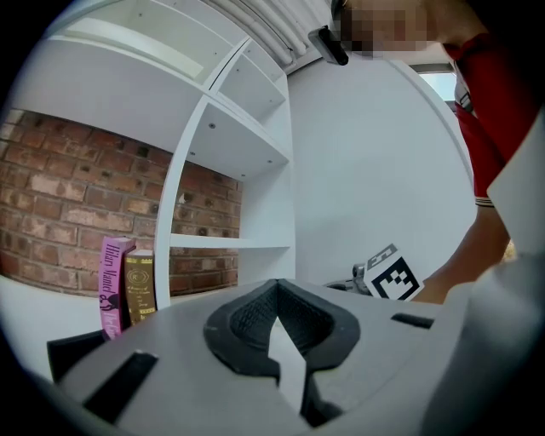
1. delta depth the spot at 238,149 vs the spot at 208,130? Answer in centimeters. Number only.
7.4
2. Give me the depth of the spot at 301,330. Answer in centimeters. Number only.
6.7
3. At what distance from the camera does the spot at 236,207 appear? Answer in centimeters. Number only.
57.9
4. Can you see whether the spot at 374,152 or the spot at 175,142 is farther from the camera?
spot at 374,152
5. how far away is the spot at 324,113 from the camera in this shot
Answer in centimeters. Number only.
70.4
